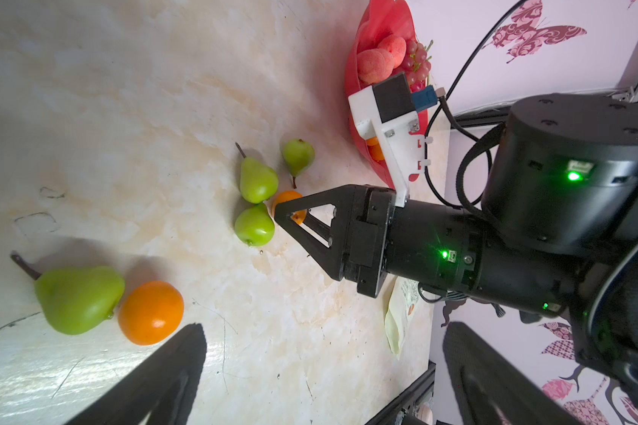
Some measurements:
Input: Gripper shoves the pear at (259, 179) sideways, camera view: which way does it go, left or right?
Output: left
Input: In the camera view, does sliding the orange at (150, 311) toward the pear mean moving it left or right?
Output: right
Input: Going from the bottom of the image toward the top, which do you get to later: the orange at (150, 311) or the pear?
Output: the pear
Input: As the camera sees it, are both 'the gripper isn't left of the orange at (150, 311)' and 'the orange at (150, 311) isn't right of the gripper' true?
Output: yes
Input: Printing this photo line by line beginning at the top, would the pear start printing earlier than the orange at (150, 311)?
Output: yes
